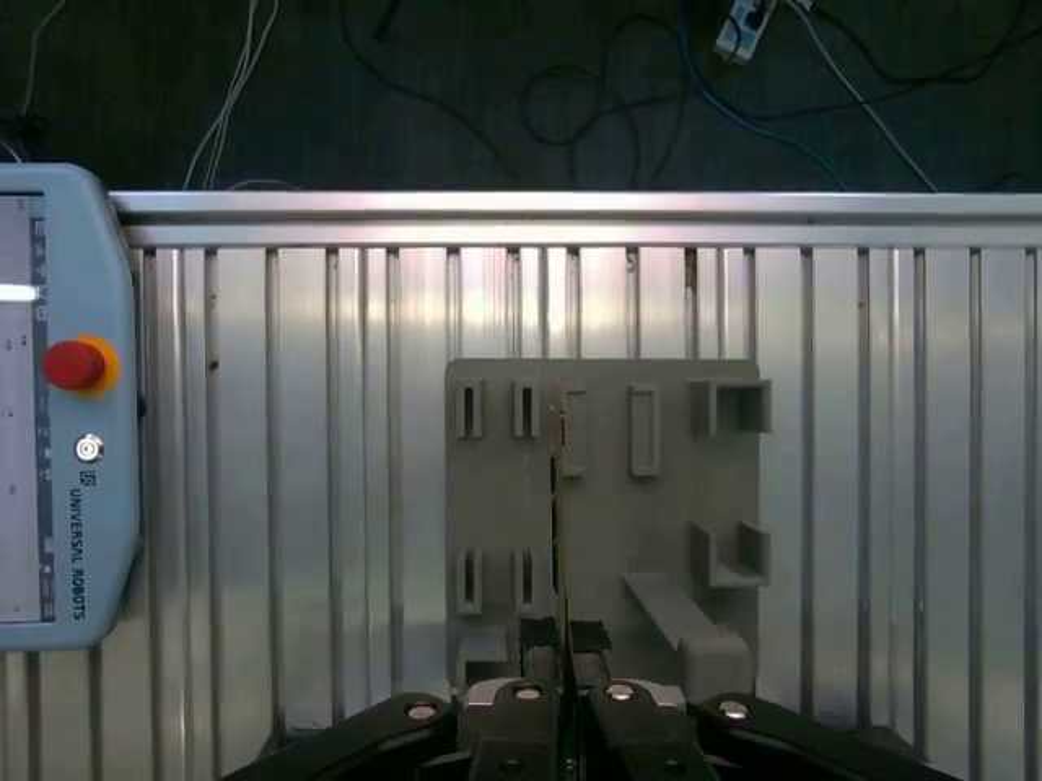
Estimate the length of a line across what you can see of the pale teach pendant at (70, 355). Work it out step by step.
Actual size ≈ 29.1 cm
Edge pixels: (70, 166), (70, 648)
Apparent size = 648 - 166 = 482 px
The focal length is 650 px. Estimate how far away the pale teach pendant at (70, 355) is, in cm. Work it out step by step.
Distance = focal length × actual size / apparent size = 650 × 29.1 / 482 = 39.2 cm
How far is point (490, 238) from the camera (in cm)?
42.6
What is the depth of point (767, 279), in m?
0.433
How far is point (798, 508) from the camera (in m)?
0.434
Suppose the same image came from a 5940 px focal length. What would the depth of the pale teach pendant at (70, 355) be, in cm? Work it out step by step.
Distance = focal length × actual size / apparent size = 5940 × 29.1 / 482 = 358.6 cm
